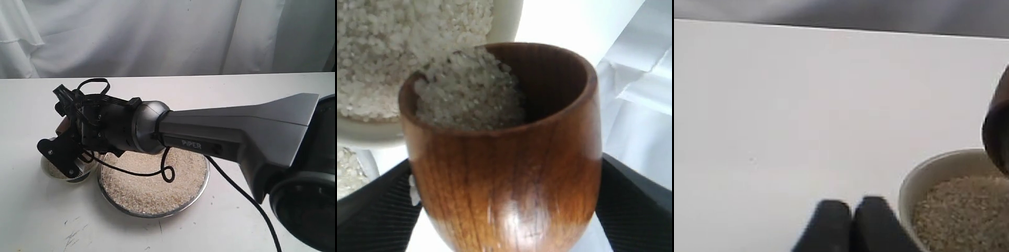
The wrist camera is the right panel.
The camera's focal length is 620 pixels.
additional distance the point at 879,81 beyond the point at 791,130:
8.0 centimeters
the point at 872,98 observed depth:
56.4 centimeters
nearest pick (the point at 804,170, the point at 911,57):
The point at 804,170
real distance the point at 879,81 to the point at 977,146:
12.7 centimeters
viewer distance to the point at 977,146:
50.8 centimeters
